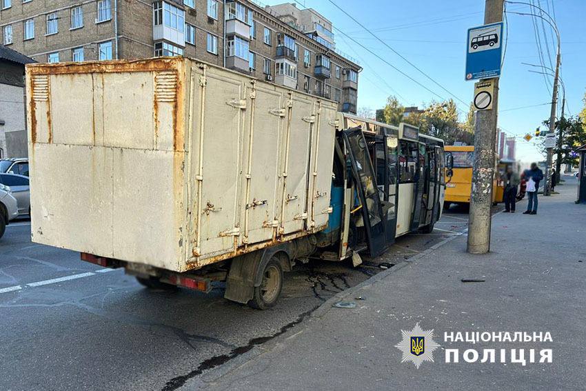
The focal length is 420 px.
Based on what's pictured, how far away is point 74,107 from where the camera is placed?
13.6ft

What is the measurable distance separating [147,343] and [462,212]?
52.5 feet

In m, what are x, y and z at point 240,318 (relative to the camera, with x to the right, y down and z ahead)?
(-0.61, 1.45, 4.91)

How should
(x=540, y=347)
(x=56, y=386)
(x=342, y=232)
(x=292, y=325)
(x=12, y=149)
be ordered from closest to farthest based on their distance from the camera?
1. (x=56, y=386)
2. (x=540, y=347)
3. (x=292, y=325)
4. (x=342, y=232)
5. (x=12, y=149)

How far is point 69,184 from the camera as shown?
4.21 metres

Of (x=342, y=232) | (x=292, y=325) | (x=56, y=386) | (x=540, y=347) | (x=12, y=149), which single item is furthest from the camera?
(x=12, y=149)

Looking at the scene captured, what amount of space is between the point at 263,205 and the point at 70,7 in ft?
115

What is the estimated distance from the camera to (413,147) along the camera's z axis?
939 centimetres

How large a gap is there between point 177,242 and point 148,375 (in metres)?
1.15

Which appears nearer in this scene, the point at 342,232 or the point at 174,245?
the point at 174,245

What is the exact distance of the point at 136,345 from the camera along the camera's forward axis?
13.5 feet

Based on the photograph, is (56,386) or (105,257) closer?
(56,386)

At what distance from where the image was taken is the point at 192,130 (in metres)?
3.60

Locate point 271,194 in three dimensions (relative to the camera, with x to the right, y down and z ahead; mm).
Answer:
(-237, -8, 4715)

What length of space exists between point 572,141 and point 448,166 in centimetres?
2479

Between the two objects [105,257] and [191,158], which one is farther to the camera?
[105,257]

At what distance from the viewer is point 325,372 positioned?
139 inches

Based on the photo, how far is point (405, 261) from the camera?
777 cm

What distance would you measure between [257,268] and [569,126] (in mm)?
33568

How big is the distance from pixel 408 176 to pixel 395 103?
4674cm

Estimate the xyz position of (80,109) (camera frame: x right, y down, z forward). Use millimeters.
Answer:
(-2085, -845, 4094)

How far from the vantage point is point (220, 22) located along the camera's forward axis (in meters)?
36.8

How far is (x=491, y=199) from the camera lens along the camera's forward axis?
26.8 ft
